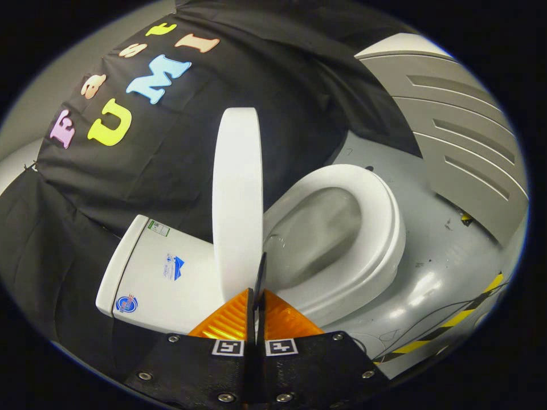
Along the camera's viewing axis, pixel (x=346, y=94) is 0.795m out.
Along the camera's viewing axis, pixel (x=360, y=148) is 0.999m out.
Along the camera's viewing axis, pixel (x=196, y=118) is 0.896m out.
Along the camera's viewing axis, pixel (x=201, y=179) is 1.019m out.
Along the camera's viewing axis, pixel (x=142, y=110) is 0.785m out.
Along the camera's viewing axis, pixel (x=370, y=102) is 0.714m out.
